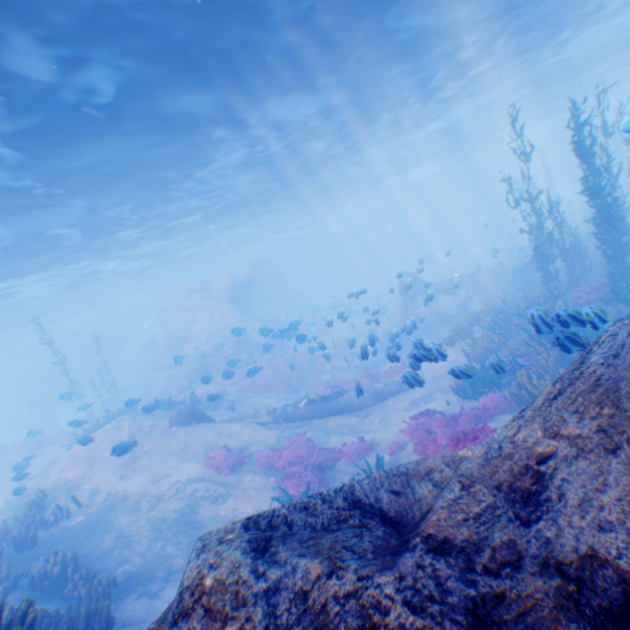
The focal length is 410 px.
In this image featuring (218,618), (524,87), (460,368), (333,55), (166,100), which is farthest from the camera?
(524,87)

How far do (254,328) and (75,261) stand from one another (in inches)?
509

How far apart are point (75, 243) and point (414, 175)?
38863 millimetres

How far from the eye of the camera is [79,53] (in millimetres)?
10899

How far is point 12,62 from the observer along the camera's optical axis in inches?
409

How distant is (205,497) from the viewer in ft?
42.3

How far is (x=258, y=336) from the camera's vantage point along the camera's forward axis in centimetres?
3177

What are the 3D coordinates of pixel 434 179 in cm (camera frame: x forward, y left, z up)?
(6319, -1832, 2024)

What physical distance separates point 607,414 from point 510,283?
27262 millimetres

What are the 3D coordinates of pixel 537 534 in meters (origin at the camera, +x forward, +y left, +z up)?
(2.67, -1.53, -1.51)

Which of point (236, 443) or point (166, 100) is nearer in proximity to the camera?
point (166, 100)

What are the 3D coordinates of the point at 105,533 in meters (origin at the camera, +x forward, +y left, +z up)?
(12.46, 6.27, -6.62)

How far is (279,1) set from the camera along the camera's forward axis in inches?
462

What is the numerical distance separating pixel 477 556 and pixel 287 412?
1496cm

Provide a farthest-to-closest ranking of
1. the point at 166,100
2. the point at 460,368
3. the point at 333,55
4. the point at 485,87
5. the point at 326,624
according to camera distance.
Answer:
the point at 485,87 > the point at 333,55 > the point at 166,100 > the point at 460,368 > the point at 326,624

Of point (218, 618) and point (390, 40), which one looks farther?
point (390, 40)

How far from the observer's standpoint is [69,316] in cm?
5534

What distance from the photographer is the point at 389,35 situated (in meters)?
15.7

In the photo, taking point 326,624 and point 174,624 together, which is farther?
point 174,624

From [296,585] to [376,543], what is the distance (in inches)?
27.2

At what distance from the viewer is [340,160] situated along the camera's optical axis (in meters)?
30.4

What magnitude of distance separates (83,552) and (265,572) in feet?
39.2

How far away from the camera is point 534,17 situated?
19011mm
